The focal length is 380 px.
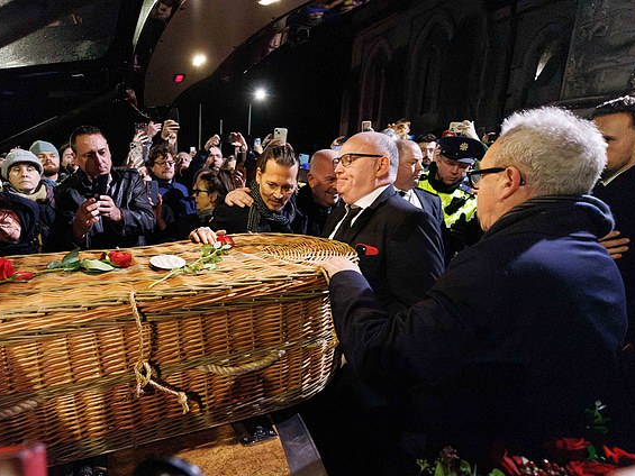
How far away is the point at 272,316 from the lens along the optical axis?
3.67ft

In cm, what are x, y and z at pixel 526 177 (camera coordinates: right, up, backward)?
(58, 17, -108)

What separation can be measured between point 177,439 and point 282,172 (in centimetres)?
152

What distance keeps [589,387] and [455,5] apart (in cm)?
1424

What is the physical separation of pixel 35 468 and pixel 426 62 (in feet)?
50.4

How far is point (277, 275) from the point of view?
1.10 meters

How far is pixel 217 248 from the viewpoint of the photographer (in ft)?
4.79

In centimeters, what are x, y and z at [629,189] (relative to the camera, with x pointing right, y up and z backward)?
(177, 28, -220)

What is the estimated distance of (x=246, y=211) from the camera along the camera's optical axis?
8.28 ft

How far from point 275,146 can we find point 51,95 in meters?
1.45

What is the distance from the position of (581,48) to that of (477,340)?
1047 cm

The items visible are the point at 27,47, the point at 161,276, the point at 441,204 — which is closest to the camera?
the point at 161,276

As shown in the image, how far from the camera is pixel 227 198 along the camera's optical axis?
266 cm

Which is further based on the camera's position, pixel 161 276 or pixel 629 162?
pixel 629 162

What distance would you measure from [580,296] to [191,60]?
2.12 meters

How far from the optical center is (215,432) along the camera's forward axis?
48.1 inches

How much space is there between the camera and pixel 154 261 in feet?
4.03

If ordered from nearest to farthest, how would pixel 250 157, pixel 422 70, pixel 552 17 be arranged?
pixel 250 157 → pixel 552 17 → pixel 422 70

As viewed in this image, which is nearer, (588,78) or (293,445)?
(293,445)

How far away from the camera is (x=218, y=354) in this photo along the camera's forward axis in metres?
1.06

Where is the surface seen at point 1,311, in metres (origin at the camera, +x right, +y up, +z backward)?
(-0.71, -0.17, -0.85)

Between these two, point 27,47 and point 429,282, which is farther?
point 27,47

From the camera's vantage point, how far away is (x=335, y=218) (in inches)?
91.8
